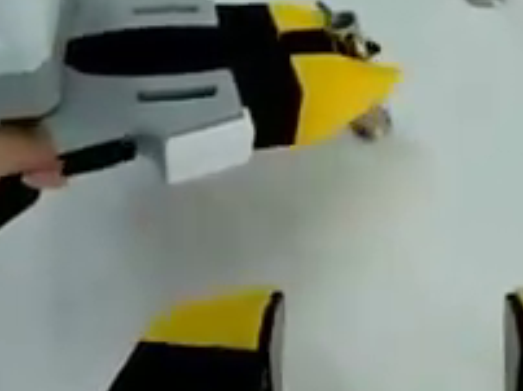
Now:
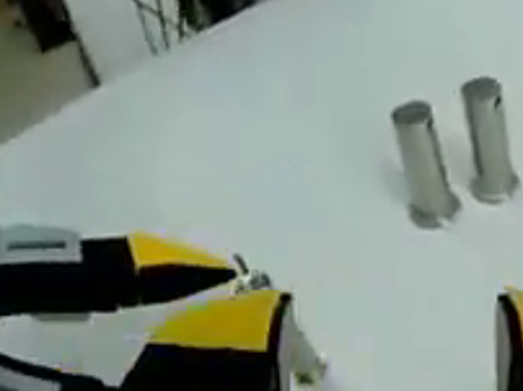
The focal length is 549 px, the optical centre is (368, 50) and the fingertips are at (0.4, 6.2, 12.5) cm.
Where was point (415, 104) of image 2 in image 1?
out of view
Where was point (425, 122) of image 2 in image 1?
out of view
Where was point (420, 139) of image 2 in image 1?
out of view
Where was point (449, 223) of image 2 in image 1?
[499, 4]
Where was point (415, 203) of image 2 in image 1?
out of view
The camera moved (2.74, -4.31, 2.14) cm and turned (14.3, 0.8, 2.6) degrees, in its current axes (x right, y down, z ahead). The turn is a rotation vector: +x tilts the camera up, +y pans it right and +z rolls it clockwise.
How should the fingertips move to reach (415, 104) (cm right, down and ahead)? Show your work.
Same point in image 1: out of view, so can't triangulate
Depth ~ 25.2 cm
Right of the camera = (x - centre x) * depth / focal length = (415 - 368) * 25.2 / 549 = 2.2 cm
Down from the camera = (y - centre y) * depth / focal length = (104 - 50) * 25.2 / 549 = 2.5 cm
Offset = (right, down, depth) - fingertips = (2.2, 2.5, 25.2) - (0.4, 6.2, 12.5) = (1.8, -3.7, 12.7) cm
Would the fingertips close on that exact spot? no
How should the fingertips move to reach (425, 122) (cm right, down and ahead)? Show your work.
Same point in image 1: out of view, so can't triangulate
Depth ~ 24.3 cm
Right of the camera = (x - centre x) * depth / focal length = (425 - 368) * 24.3 / 549 = 2.5 cm
Down from the camera = (y - centre y) * depth / focal length = (122 - 50) * 24.3 / 549 = 3.2 cm
Offset = (right, down, depth) - fingertips = (2.5, 3.2, 24.3) - (0.4, 6.2, 12.5) = (2.1, -3.0, 11.8) cm
Would the fingertips close on that exact spot? no
